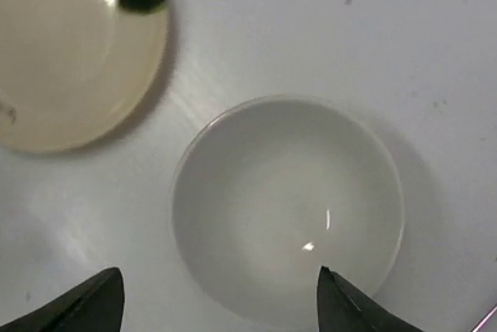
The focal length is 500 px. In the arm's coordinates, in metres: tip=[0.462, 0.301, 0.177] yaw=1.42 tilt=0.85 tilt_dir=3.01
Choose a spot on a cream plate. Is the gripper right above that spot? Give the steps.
Cream plate: at (44, 19)
Going straight down, the gripper lands at: (238, 243)
Gap right in the image ≈ -0.119 m
Gap up in the image ≈ 0.139 m
Image right, in the arm's axes = (cos(yaw), sin(yaw)) = (cos(1.42), sin(1.42)) = (0.150, 0.989)
Image up, in the arm's axes = (-sin(yaw), cos(yaw)) = (-0.989, 0.150)
Move = gap right · image right + gap up · image up = -0.119 · (0.150, 0.989) + 0.139 · (-0.989, 0.150) = (-0.155, -0.097) m
Goal = tip + move = (0.462, 0.301) + (-0.155, -0.097) = (0.307, 0.204) m
Distance to move = √((-0.155)² + (-0.097)²) = 0.183 m
Lined up (within 0.02 m)? 0.183 ≥ 0.02, so no
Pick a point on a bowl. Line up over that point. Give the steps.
Bowl: at (289, 191)
Going straight down, the gripper lands at: (238, 243)
Gap right in the image ≈ 0.032 m
Gap up in the image ≈ 0.032 m
Image right, in the arm's axes = (cos(yaw), sin(yaw)) = (cos(1.42), sin(1.42)) = (0.150, 0.989)
Image up, in the arm's axes = (-sin(yaw), cos(yaw)) = (-0.989, 0.150)
Move = gap right · image right + gap up · image up = 0.032 · (0.150, 0.989) + 0.032 · (-0.989, 0.150) = (-0.027, 0.036) m
Goal = tip + move = (0.462, 0.301) + (-0.027, 0.036) = (0.435, 0.337) m
Distance to move = √((-0.027)² + 0.036²) = 0.045 m
Lined up to begin with (within 0.02 m)? 0.045 ≥ 0.02, so no
